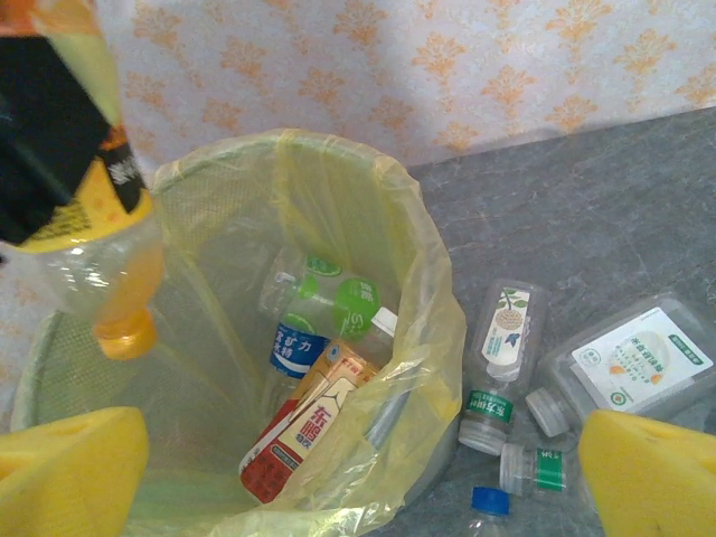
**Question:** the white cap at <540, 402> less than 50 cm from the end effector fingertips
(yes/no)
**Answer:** Yes.

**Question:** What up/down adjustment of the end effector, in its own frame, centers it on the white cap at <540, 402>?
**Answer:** 20.5 cm down.

